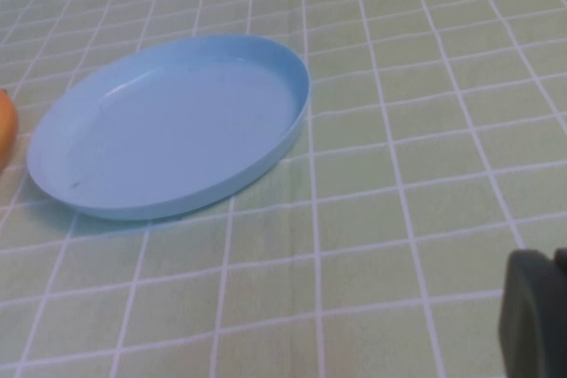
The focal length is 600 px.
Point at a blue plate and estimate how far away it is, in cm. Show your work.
Pixel: (166, 126)
Edges: (34, 182), (308, 76)
Size in pixels = √((308 - 34)² + (182 - 76)²) = 294 px
True size ≈ 18.0 cm
Distance = focal length × true size / size in pixels = 600 × 18.0 / 294 = 36.7 cm
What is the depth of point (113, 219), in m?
0.333
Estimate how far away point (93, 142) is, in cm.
40.1
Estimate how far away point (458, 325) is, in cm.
26.4
